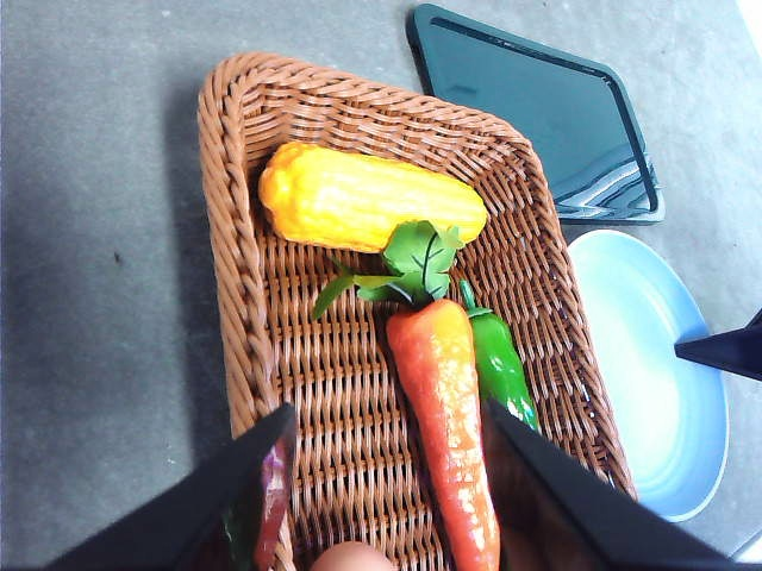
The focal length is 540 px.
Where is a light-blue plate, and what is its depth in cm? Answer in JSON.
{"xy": [668, 399], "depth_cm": 42.3}
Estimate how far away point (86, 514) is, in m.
0.194
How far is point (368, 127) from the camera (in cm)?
26.8
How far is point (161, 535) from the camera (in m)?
0.073
